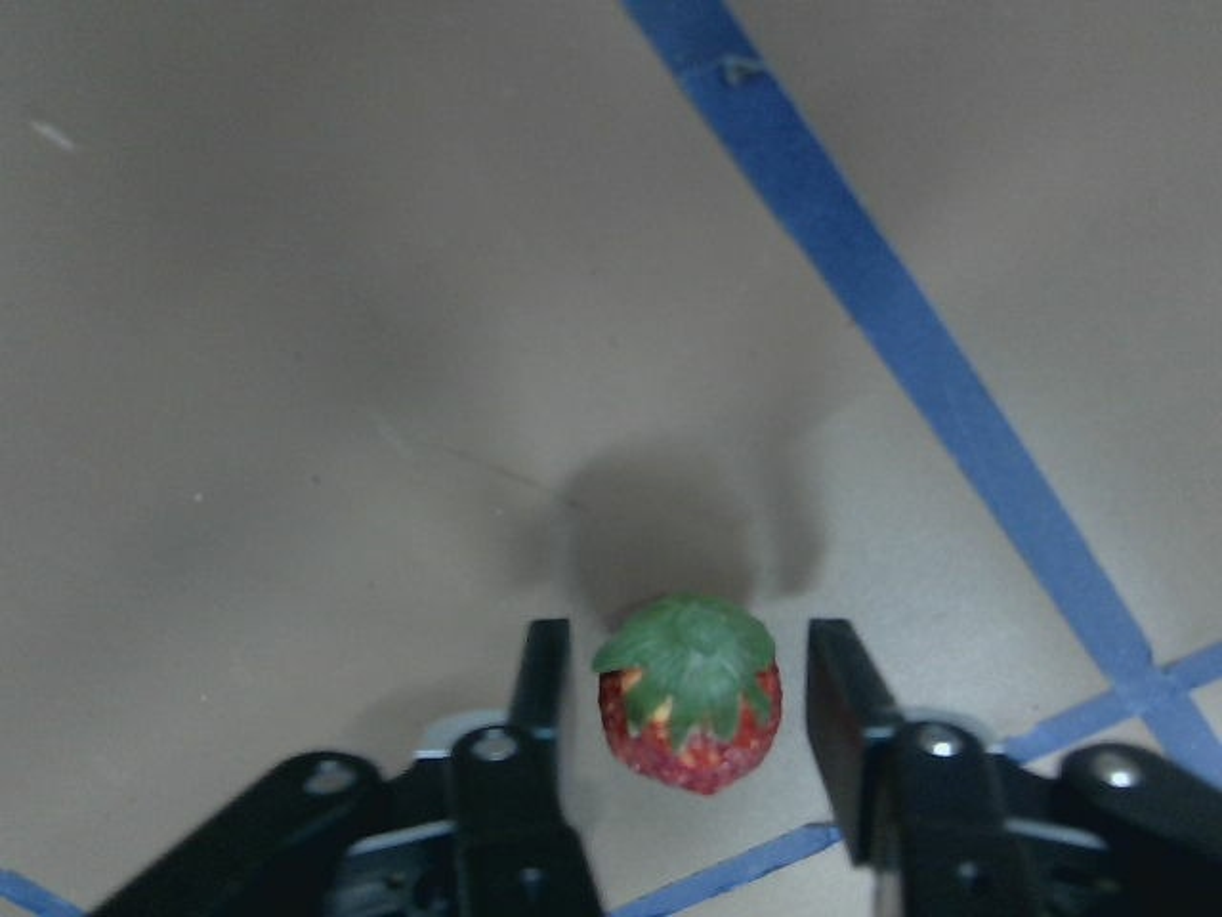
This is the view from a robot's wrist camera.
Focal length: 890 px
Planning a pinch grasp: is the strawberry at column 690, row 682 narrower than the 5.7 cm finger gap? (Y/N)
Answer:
Y
